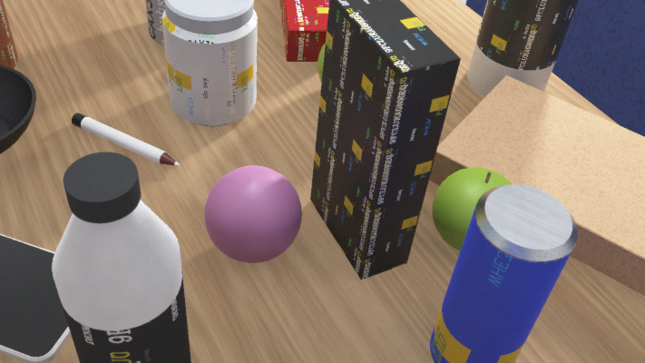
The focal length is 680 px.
Give the depth of the box seen at [590, 174] relative to the camera. Report lengths in centimetres. Just the number. 52.7
Give the depth of the bottle seen at [122, 282] relative to the camera. Report lengths in centimetres. Just the number. 30.0
Give the depth of the jar seen at [210, 49] relative to the camera. Report lengths in centimetres. Just the number. 52.0
